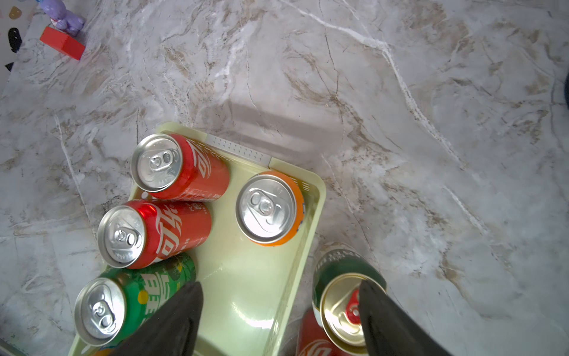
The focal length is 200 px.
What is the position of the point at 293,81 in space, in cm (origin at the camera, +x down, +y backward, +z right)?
(-13.7, -30.6, 2.0)

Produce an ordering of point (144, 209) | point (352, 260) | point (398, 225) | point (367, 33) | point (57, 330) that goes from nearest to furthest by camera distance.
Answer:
point (352, 260) → point (144, 209) → point (398, 225) → point (367, 33) → point (57, 330)

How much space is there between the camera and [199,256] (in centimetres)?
29.4

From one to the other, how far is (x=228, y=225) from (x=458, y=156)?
32.1 centimetres

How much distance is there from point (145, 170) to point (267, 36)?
0.264m

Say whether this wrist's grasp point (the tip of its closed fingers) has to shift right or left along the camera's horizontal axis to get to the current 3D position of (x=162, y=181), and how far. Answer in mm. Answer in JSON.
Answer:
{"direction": "left", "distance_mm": 115}

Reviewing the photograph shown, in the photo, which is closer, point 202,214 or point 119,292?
point 119,292

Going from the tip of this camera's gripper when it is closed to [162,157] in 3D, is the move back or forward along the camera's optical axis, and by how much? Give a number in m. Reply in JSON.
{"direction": "forward", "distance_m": 0.100}

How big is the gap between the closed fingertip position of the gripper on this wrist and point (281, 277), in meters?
0.192

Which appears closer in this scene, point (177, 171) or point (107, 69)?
point (177, 171)

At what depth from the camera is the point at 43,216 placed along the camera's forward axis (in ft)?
1.157

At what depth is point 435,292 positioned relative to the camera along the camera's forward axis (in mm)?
243

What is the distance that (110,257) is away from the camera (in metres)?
0.191

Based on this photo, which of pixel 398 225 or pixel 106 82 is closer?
pixel 398 225

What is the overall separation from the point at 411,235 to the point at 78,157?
0.546 metres

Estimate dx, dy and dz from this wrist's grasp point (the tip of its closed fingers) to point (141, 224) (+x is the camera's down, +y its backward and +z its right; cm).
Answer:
(-0.9, -9.5, -13.3)

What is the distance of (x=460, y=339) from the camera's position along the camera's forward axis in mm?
233

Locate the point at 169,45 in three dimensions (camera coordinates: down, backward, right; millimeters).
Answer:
(-215, -351, -196)

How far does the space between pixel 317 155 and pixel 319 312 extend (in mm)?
183

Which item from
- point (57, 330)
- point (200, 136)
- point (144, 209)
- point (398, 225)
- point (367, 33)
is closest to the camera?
point (144, 209)

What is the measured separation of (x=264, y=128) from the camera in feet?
0.999

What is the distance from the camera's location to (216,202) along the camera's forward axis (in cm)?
29.9

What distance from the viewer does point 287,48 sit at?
0.314 meters

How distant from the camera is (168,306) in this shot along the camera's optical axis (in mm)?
76

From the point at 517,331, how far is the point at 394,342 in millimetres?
298

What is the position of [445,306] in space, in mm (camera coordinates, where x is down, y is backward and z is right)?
(145, -240, 199)

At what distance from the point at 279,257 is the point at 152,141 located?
0.657 feet
